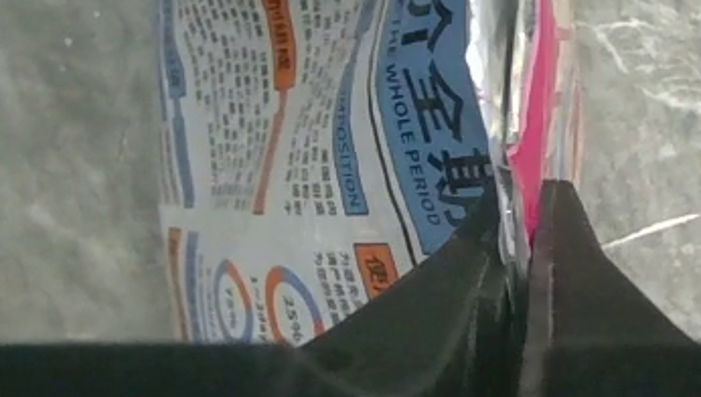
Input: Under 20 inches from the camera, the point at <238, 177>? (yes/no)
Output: Yes
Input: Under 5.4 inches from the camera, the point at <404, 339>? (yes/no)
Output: Yes
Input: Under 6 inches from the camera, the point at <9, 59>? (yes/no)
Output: No
